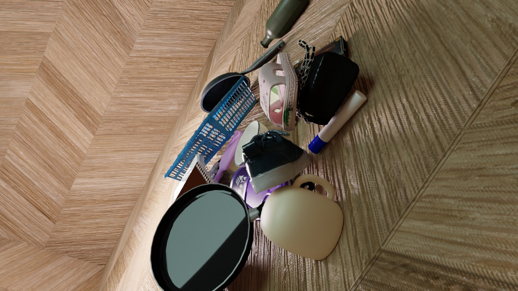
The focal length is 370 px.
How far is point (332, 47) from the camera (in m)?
0.76
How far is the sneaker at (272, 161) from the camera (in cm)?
62.5
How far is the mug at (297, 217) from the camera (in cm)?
55.2
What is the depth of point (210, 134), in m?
1.15
